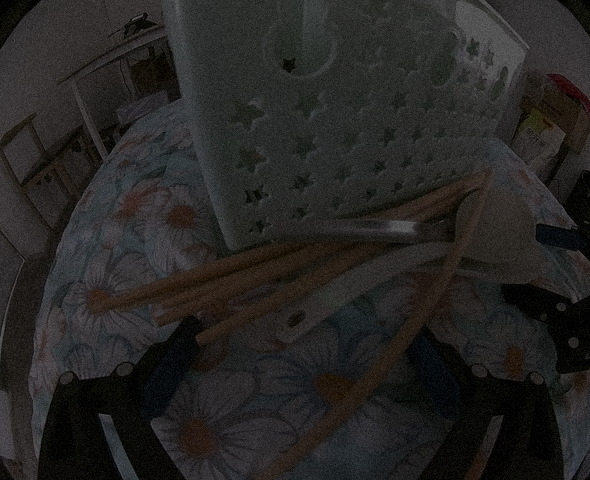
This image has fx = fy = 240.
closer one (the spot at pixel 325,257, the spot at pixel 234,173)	the spot at pixel 234,173
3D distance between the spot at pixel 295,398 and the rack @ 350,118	4.2 in
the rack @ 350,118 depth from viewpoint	2.9 in
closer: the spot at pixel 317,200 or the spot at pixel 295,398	the spot at pixel 295,398
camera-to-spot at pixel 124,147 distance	9.9 in
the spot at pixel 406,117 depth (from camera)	3.2 in
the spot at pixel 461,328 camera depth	3.6 in
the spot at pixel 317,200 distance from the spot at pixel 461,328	3.7 in
